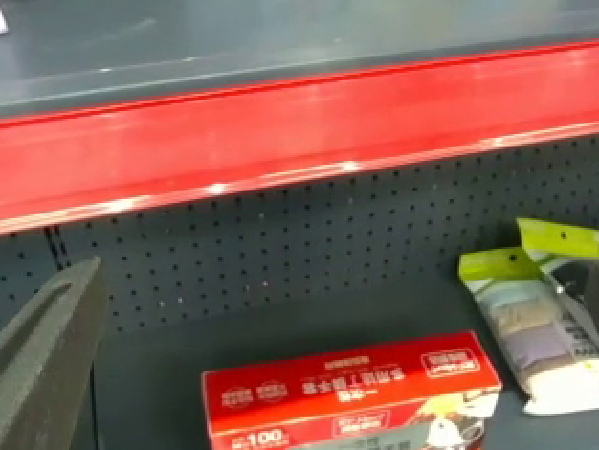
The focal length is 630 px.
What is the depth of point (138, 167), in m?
0.240
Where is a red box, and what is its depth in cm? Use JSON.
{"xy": [353, 420], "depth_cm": 49.3}
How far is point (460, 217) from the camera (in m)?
0.750
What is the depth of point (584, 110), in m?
0.279
